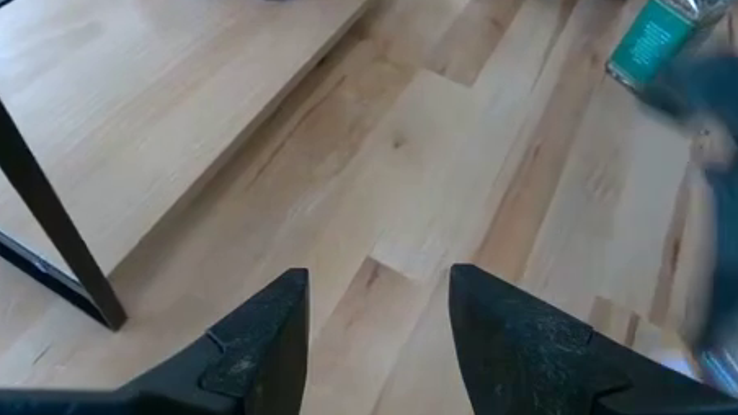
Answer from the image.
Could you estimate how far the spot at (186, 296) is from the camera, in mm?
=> about 288 mm
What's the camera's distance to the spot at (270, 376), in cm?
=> about 6.9 cm
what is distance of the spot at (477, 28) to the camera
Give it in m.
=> about 0.477 m
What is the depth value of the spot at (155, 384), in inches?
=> about 2.3 in
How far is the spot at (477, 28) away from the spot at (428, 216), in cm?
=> about 21.6 cm
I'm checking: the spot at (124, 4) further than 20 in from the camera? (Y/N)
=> N
